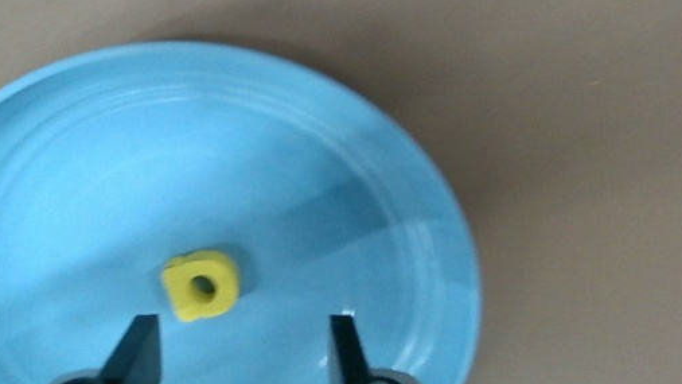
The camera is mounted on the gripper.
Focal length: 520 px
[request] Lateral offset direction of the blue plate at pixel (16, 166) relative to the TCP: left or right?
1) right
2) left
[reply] 2) left
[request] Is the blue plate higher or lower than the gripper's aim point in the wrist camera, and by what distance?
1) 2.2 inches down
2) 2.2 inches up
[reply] 2) 2.2 inches up
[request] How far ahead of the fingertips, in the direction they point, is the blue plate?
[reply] 0.3 inches
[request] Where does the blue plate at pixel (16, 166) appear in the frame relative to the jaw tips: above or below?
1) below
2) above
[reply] 2) above
